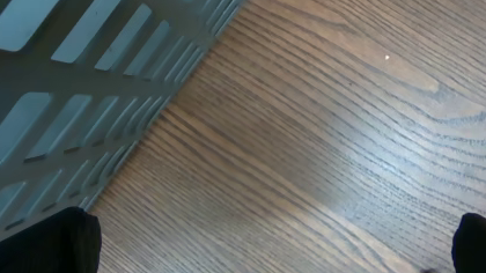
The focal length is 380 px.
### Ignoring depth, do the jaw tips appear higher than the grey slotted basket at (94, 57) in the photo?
no

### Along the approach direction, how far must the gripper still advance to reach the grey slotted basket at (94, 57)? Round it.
about 5 cm

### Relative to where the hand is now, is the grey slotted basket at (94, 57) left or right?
left

